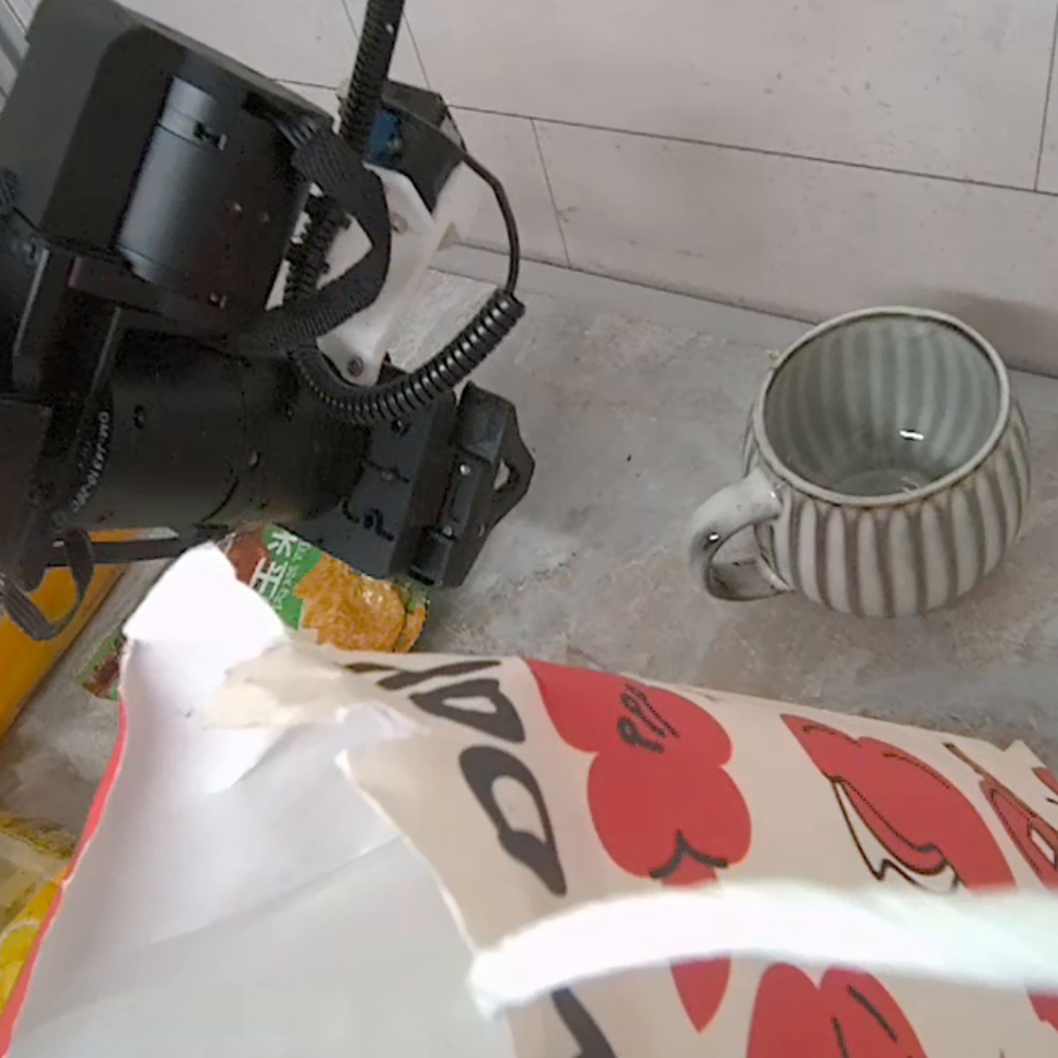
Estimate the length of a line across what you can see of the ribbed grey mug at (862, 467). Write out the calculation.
True size: about 10.9 cm
Edges: (845, 612), (883, 307)
Size in the image = sqrt((883 - 845)^2 + (612 - 307)^2) = 307 px
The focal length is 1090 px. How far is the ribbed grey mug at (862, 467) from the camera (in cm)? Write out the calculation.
Distance from the camera = focal length * true size / size in the image = 1090 * 10.9 / 307 = 38.7 cm
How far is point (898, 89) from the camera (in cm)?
42.2
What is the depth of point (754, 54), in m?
0.443
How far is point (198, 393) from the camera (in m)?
0.316
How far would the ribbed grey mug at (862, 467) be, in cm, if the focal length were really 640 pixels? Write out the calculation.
Distance from the camera = focal length * true size / size in the image = 640 * 10.9 / 307 = 22.7 cm
